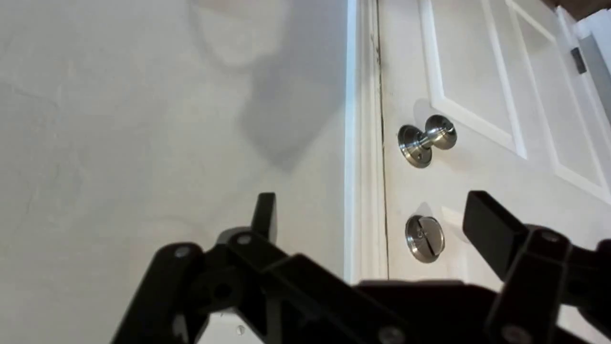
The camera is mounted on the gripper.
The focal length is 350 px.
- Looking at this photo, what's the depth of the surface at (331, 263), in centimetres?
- The camera is 35.7cm from the surface at (331, 263).
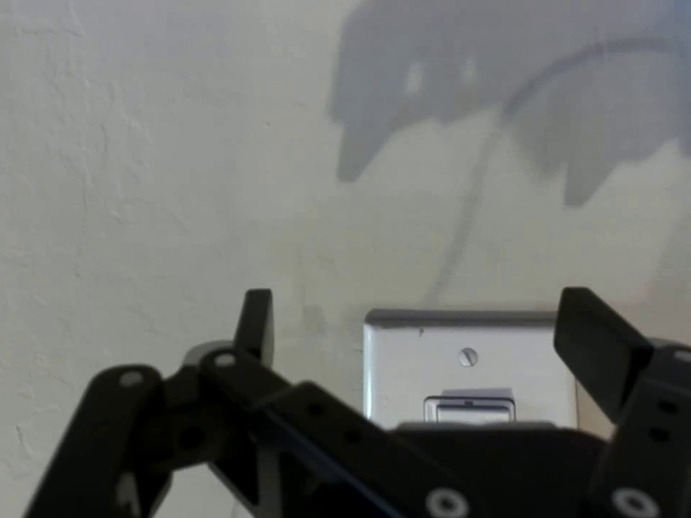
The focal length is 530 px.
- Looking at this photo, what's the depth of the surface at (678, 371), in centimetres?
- The camera is 11.5cm from the surface at (678, 371).
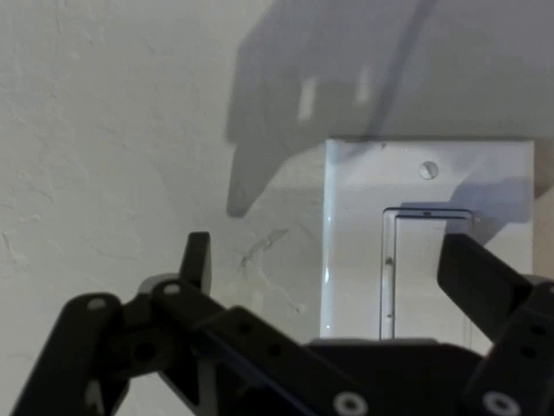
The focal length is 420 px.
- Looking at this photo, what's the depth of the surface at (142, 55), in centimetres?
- The camera is 18.4cm from the surface at (142, 55).
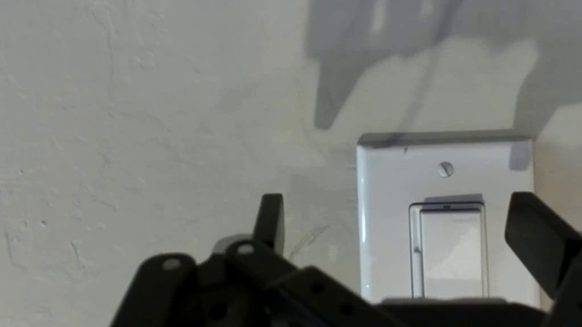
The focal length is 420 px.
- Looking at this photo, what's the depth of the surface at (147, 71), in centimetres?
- The camera is 21.5cm from the surface at (147, 71).
